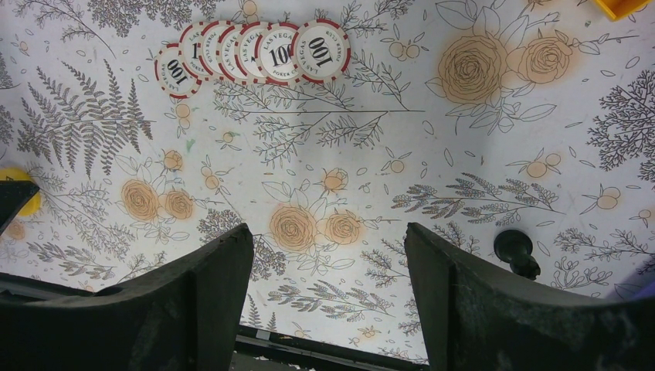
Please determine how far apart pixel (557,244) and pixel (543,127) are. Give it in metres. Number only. 0.082
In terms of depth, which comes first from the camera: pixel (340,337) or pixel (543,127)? pixel (543,127)
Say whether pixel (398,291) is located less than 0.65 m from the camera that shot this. Yes
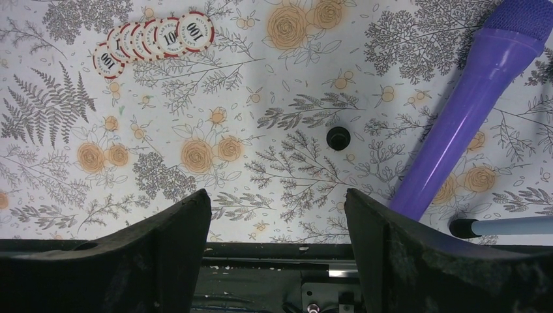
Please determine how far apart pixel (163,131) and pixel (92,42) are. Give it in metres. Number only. 0.131
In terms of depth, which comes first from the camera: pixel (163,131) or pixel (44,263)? pixel (44,263)
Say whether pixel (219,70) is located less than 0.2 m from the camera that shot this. No
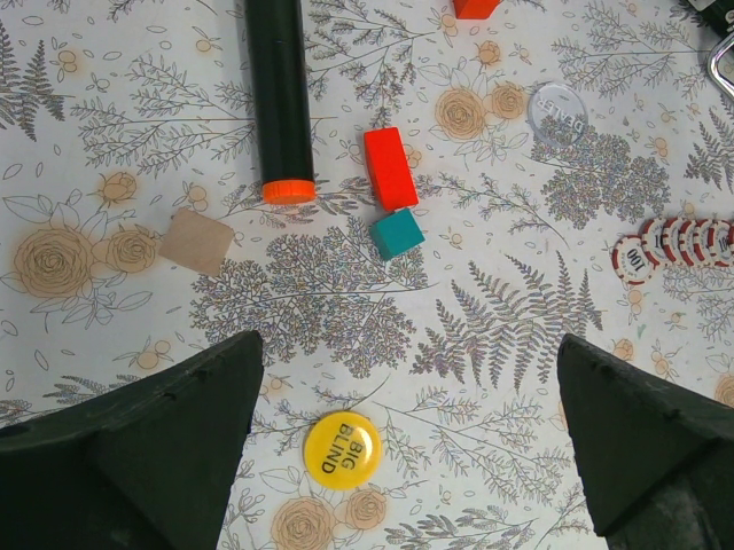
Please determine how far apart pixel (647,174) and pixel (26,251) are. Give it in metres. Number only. 0.441
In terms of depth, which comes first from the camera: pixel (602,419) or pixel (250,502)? pixel (602,419)
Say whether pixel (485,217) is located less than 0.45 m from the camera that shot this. Yes
